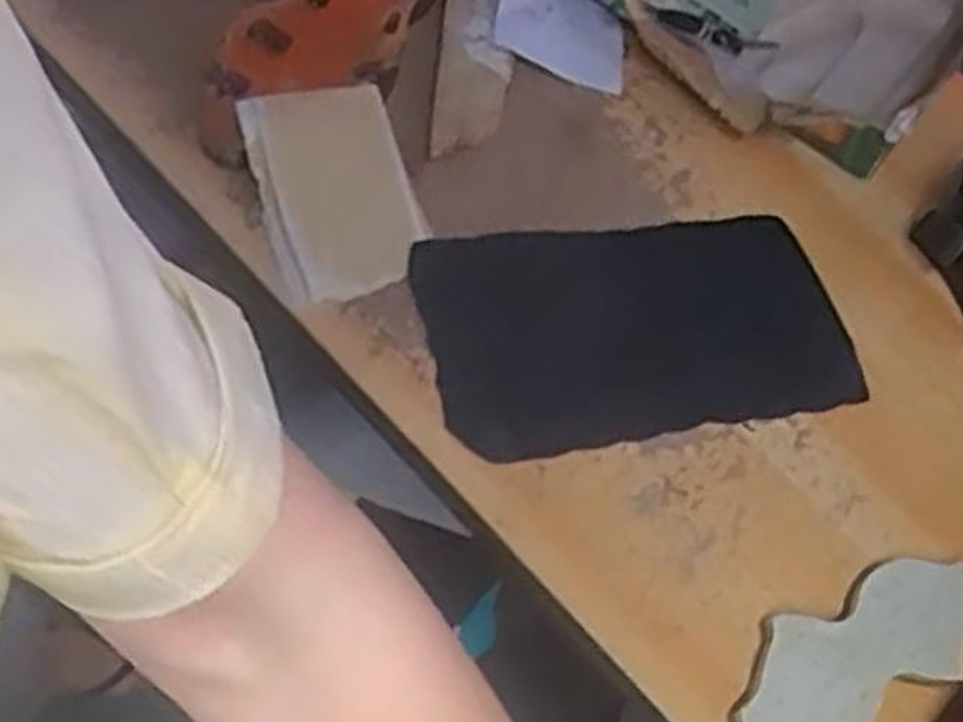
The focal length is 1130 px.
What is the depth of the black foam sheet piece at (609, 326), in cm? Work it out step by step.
Endpoints: (431, 357), (826, 290)
Real size ≈ 27.4 cm
Size in the image = √((826 - 431)² + (357 - 290)²) = 401 px
Depth = focal length · real size / size in the image = 1130 · 27.4 / 401 = 77.2 cm
